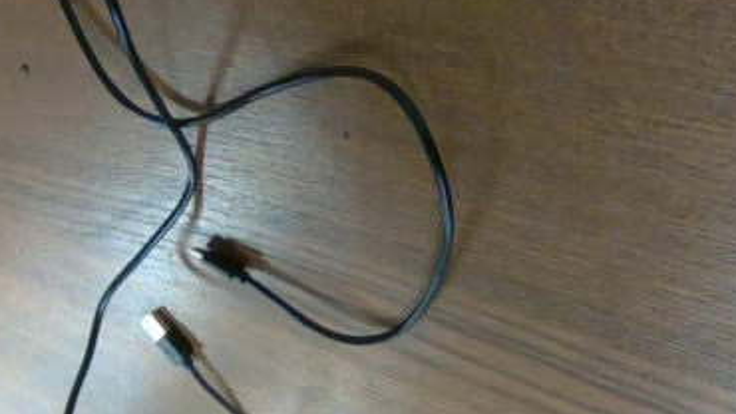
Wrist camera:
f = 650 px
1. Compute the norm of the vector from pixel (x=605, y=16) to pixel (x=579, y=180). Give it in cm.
~4.4 centimeters.
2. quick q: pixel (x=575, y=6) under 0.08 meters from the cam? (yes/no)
No.
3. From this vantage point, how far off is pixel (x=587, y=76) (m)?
~0.173 meters.
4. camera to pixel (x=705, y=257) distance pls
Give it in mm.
~178 millimeters.
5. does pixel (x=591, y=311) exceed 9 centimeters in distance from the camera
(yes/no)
Yes.
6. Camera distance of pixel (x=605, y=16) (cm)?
~16.5 centimeters.
